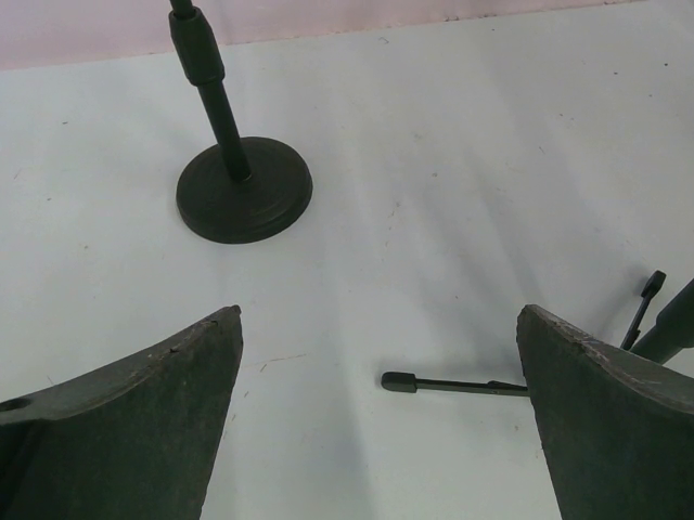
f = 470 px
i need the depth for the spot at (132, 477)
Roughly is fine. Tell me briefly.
The distance between the lens and the spot at (132, 477) is 9 cm.
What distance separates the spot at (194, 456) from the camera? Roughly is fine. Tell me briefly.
The camera sees the spot at (194, 456) at a depth of 11 cm.
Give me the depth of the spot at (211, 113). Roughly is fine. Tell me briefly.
Looking through the camera, the spot at (211, 113) is about 33 cm away.
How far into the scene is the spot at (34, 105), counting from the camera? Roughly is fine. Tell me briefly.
Measured from the camera, the spot at (34, 105) is 49 cm away.
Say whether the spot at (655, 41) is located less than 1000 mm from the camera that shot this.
Yes
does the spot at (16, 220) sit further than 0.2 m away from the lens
Yes
